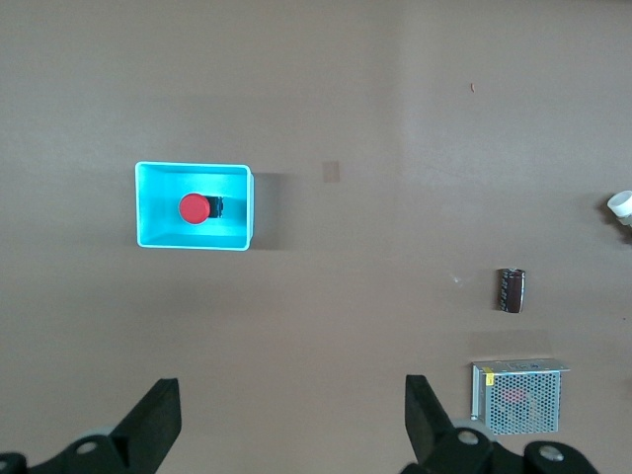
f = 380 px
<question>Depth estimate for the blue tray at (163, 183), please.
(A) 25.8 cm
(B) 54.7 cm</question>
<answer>(B)</answer>
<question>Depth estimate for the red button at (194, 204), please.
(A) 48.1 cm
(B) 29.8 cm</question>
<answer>(A)</answer>
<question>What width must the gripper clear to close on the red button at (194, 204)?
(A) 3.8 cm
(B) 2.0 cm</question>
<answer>(A)</answer>
